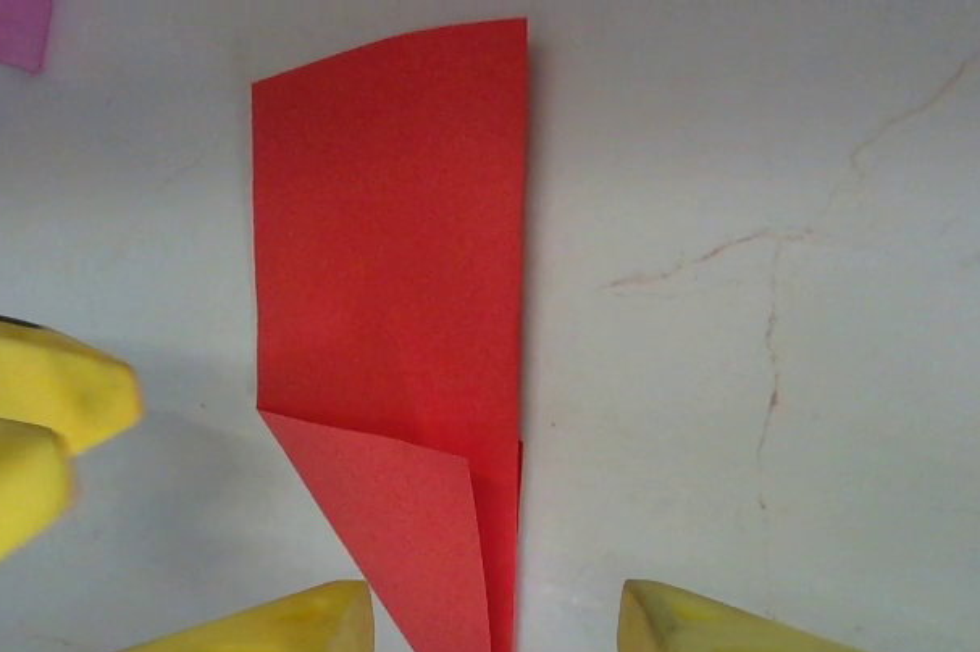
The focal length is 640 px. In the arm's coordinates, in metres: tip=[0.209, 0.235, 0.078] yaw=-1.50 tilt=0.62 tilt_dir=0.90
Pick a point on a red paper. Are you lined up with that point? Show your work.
Red paper: pixel (391, 141)
Where the gripper would land if lowered vertically: (626, 511)
Offset right in the image ~ -0.067 m
Offset up in the image ~ 0.097 m
Image right, in the arm's axes = (cos(yaw), sin(yaw)) = (cos(-1.50), sin(-1.50)) = (0.071, -0.997)
Image up, in the arm's axes = (-sin(yaw), cos(yaw)) = (0.997, 0.071)
Move = offset right * image right + offset up * image up = -0.067 * (0.071, -0.997) + 0.097 * (0.997, 0.071) = (0.092, 0.074) m
New position = tip + move = (0.209, 0.235) + (0.092, 0.074) = (0.301, 0.309) m
Length of the move = sqrt(0.092**2 + 0.074**2) = 0.118 m
Lined up (within 0.02 m)? 0.118 >= 0.02, so no
